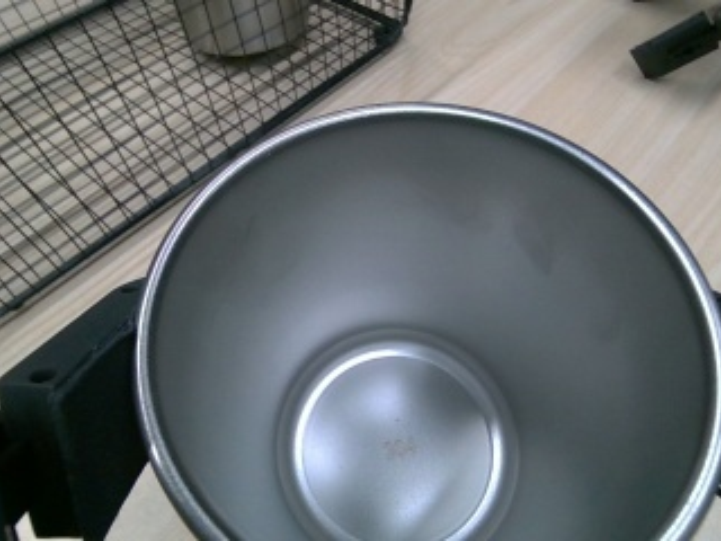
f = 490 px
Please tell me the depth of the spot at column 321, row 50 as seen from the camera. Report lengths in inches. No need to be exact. 13 inches
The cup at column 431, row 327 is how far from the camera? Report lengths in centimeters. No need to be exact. 12 centimeters
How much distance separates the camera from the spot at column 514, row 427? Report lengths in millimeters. 104 millimeters
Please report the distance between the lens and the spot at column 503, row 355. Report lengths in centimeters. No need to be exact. 11 centimeters
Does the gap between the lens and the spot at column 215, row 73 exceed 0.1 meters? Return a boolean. True
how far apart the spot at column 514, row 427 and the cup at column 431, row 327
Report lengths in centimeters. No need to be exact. 3 centimeters
